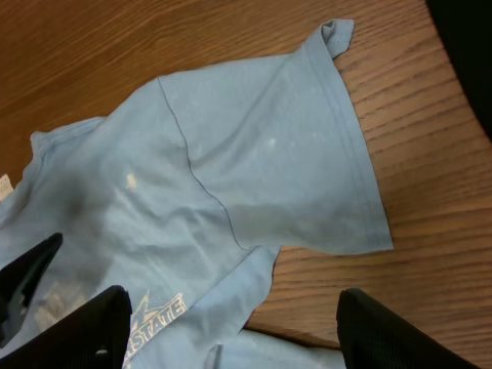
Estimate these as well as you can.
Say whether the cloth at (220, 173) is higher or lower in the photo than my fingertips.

higher

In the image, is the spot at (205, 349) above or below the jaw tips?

below

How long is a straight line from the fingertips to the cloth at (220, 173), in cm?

19.4 cm

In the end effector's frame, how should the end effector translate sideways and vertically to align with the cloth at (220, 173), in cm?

left: 1.1 cm, down: 4.0 cm

